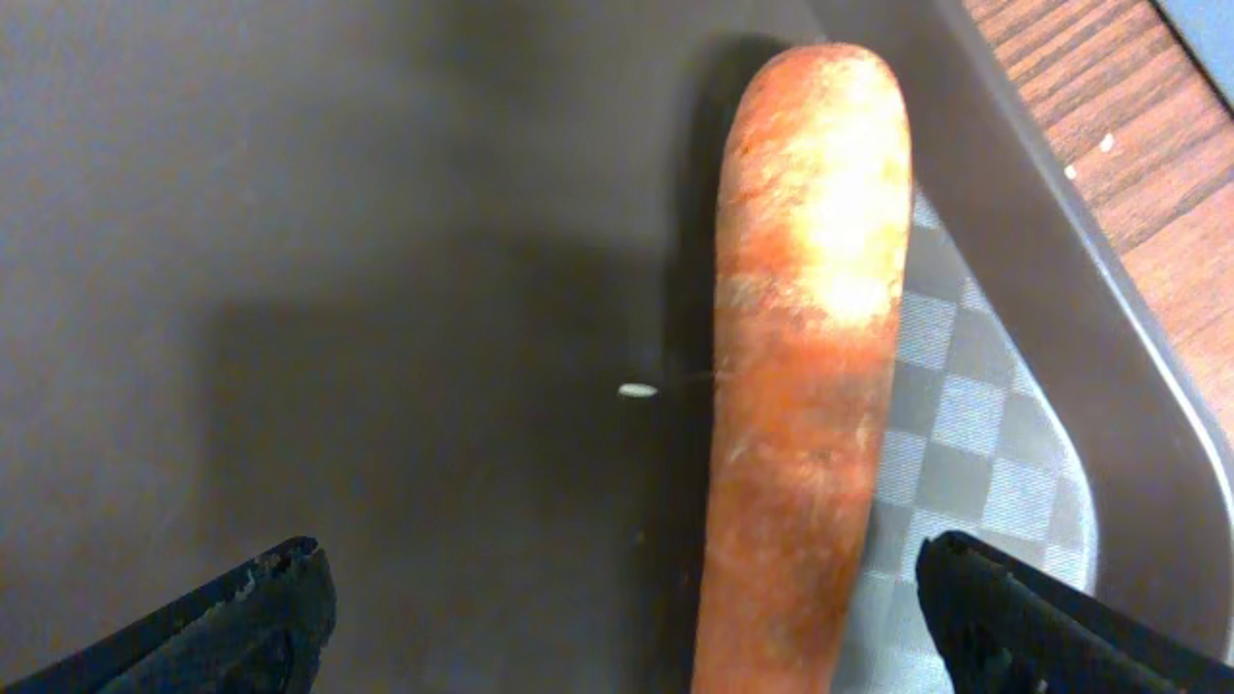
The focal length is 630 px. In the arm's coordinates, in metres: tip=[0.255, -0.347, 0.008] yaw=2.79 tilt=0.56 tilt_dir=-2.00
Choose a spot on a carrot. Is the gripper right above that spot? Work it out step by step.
Carrot: pixel (816, 174)
Spot straight below the gripper: (612, 550)
Offset right in the image: about 0.025 m
Offset up in the image: about 0.056 m
Image right, in the arm's axes = (cos(yaw), sin(yaw)) = (cos(2.79), sin(2.79)) = (-0.939, 0.344)
Image up, in the arm's axes = (-sin(yaw), cos(yaw)) = (-0.344, -0.939)
Move = offset right * image right + offset up * image up = 0.025 * (-0.939, 0.344) + 0.056 * (-0.344, -0.939) = (-0.043, -0.044) m
Target = tip + move = (0.255, -0.347) + (-0.043, -0.044) = (0.212, -0.391) m
Distance to move = sqrt((-0.043)^2 + (-0.044)^2) = 0.062 m
Lined up (within 0.02 m)? 0.062 >= 0.02, so no
